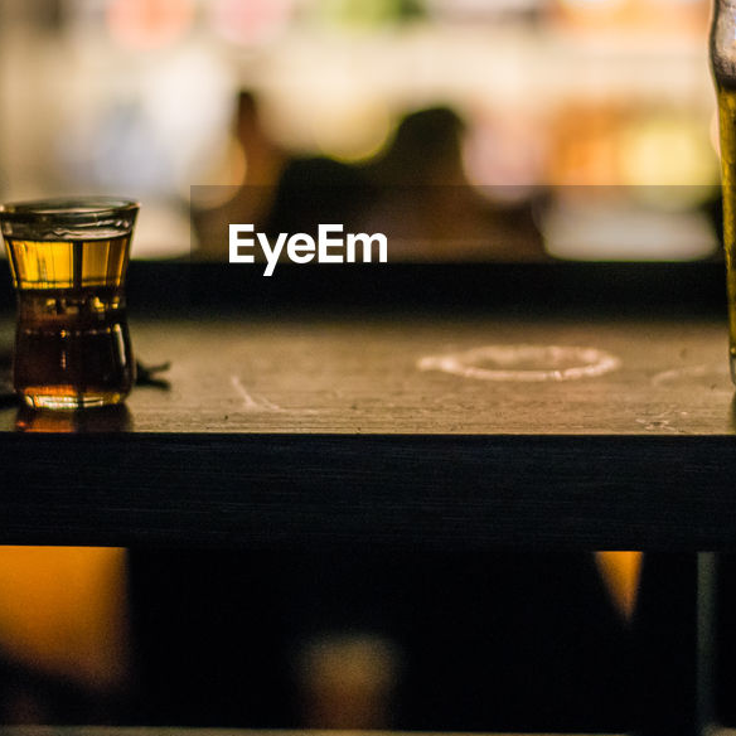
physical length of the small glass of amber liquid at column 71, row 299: 6.8 centimetres.
